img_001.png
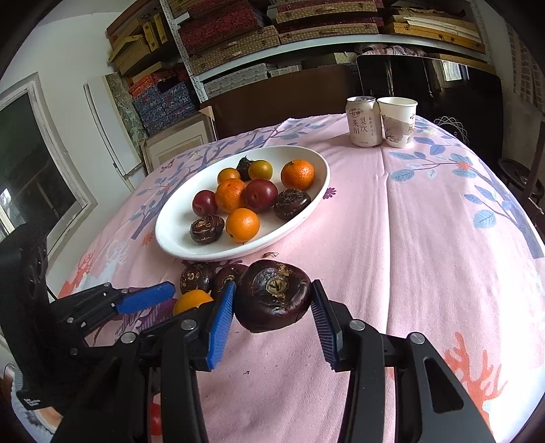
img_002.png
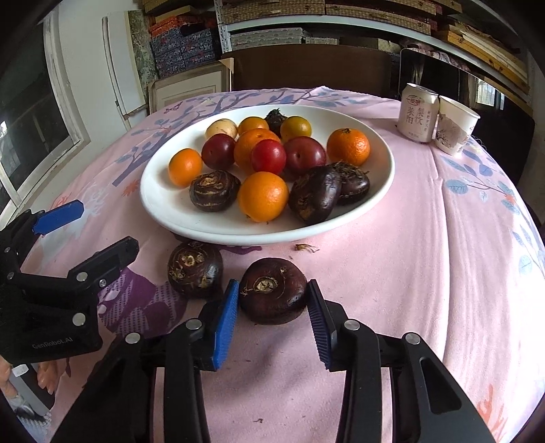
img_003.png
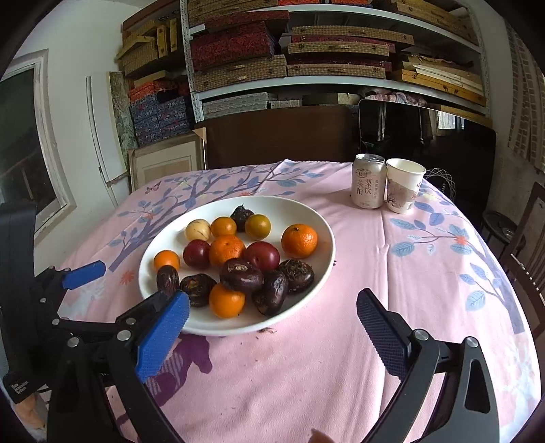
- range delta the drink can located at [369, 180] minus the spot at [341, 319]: 12.8 cm
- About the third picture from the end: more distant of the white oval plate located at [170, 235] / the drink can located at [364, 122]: The drink can
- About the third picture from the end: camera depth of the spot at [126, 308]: 14.1 cm
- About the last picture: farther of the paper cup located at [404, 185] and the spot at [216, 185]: The spot at [216, 185]
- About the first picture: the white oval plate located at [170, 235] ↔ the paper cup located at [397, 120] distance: 39.2 cm
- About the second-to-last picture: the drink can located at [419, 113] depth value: 21.8 cm
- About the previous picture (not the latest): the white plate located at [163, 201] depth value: 16.9 cm
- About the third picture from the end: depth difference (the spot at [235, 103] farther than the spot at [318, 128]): 57.2 cm
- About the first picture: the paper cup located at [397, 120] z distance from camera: 26.6 cm
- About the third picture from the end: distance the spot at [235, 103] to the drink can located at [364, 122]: 99.0 cm
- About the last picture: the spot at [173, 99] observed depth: 115.4 cm
